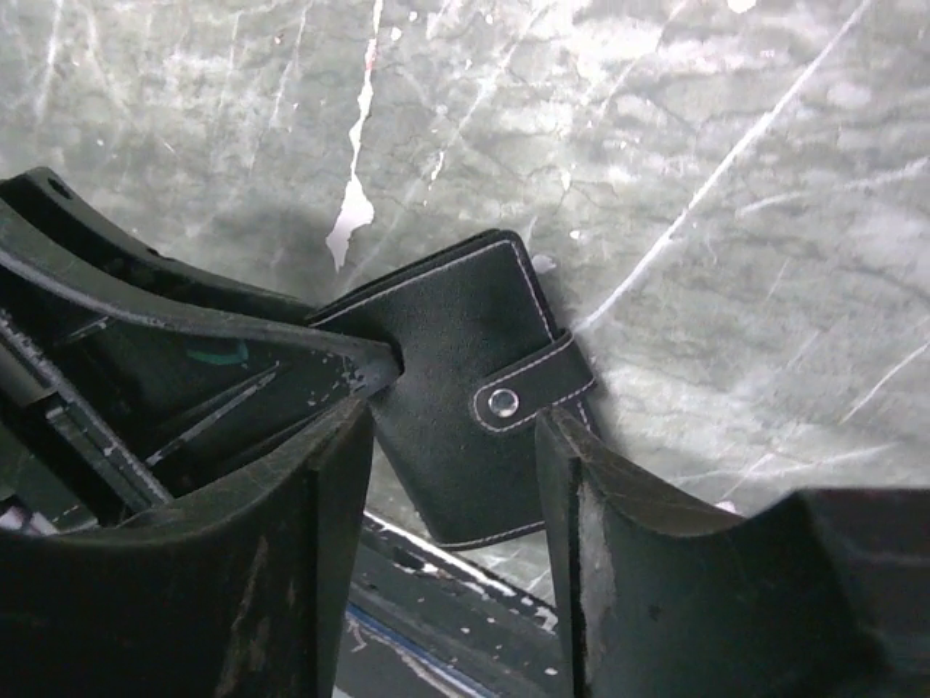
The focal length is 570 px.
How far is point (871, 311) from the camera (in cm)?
16.3
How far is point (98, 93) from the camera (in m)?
0.271
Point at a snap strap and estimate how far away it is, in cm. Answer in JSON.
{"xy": [554, 374], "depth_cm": 19.1}
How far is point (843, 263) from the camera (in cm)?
16.2
